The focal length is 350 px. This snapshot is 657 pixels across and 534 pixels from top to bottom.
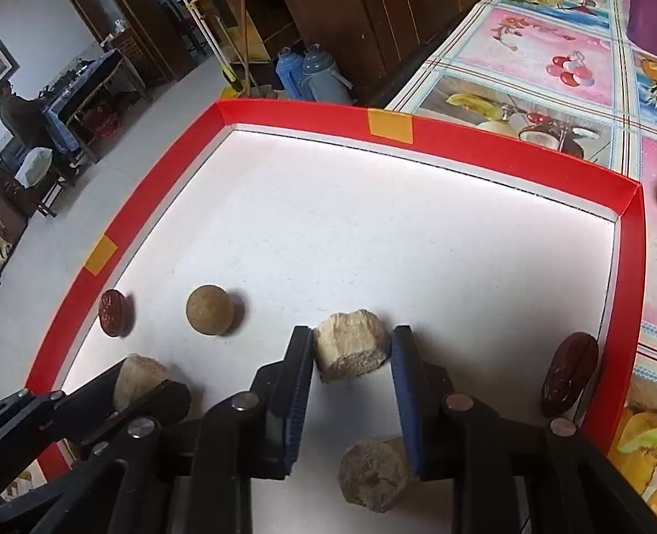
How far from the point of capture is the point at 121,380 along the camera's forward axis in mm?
125

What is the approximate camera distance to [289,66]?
1.352 metres

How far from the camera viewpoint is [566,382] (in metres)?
0.091

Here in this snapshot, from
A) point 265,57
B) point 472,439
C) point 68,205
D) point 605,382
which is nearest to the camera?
point 472,439

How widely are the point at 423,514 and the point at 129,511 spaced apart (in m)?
0.094

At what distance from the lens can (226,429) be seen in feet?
0.230

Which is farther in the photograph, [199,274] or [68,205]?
[68,205]

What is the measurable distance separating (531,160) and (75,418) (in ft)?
0.739

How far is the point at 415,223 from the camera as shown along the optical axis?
150 millimetres

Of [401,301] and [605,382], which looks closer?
[605,382]

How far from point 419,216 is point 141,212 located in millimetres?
171

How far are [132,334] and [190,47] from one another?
12.780 ft

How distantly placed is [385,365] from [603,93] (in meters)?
0.234

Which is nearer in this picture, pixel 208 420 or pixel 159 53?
pixel 208 420

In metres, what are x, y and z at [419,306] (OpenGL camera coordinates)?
(0.035, -0.016, -0.133)

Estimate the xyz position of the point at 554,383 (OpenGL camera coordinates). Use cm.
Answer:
(7.5, -4.1, -9.4)

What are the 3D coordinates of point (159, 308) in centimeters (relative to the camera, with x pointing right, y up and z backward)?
(-9.3, -2.4, -17.4)

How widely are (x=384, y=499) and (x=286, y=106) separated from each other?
20.0cm

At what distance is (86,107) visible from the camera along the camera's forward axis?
110.15 inches

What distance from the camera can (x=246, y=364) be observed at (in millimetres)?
142

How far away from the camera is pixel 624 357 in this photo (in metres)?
0.078

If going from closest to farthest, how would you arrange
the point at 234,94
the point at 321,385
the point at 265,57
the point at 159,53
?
1. the point at 321,385
2. the point at 265,57
3. the point at 234,94
4. the point at 159,53

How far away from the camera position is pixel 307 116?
0.187m
